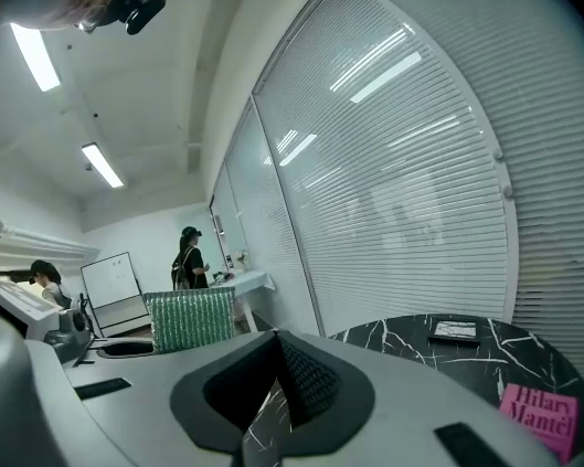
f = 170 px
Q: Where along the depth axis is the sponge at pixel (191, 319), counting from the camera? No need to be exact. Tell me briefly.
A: The sponge at pixel (191, 319) has a depth from the camera of 12 cm.
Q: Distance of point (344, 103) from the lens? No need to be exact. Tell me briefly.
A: The distance between the lens and point (344, 103) is 63 cm.
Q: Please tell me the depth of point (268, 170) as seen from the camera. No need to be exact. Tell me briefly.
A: Point (268, 170) lies at roughly 124 cm from the camera.
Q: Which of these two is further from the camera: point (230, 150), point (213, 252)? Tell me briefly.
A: Of point (230, 150) and point (213, 252), the camera is farther from point (213, 252).
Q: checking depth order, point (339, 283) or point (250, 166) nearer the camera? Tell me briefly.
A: Between point (339, 283) and point (250, 166), the lens is nearest to point (339, 283).
